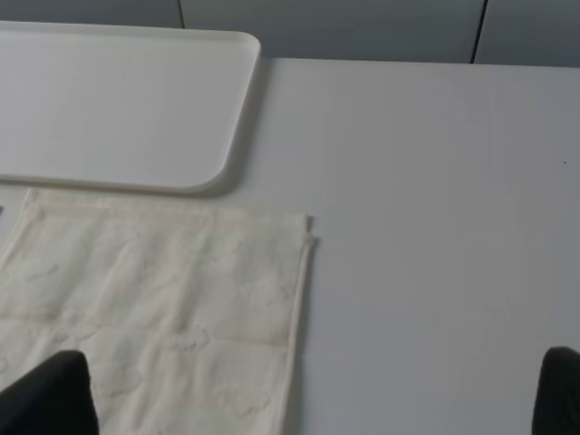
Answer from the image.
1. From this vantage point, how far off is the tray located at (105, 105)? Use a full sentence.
The distance from the camera to the tray located at (105, 105) comes out to 595 mm.
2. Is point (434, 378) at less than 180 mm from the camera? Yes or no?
no
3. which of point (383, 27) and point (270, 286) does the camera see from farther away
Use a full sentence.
Comparing point (270, 286) and point (383, 27), the more distant object is point (383, 27).
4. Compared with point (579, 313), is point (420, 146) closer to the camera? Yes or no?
no
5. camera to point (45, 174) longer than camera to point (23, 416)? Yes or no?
yes
